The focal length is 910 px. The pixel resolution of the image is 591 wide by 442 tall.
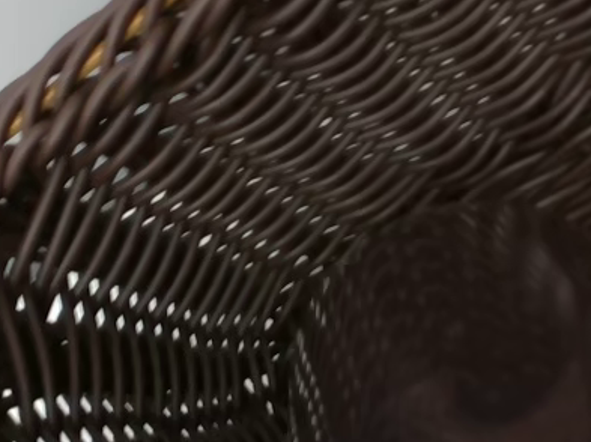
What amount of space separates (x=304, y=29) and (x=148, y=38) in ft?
0.094

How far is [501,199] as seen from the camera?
0.732 feet

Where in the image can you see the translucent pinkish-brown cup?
[489,355]

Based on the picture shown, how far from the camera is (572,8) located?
18.8 cm

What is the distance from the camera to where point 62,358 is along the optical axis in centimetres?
18.0

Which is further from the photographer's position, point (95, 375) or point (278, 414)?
point (278, 414)

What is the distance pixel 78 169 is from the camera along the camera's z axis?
6.86 inches

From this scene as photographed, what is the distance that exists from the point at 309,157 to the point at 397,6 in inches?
1.60

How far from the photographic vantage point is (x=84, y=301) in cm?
18.6

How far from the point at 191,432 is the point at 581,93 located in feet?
0.376

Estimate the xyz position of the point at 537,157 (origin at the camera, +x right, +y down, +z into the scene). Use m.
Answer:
(0.057, -0.015, 0.219)

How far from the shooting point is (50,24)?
0.271 metres

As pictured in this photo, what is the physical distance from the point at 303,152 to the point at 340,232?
0.034 m

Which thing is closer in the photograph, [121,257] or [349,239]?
[121,257]

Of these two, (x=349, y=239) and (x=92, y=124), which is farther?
(x=349, y=239)

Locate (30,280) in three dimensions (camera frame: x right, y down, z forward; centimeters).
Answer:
(-5.2, 1.2, 17.8)

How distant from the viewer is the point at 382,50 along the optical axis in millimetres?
179

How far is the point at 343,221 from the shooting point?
0.727 ft
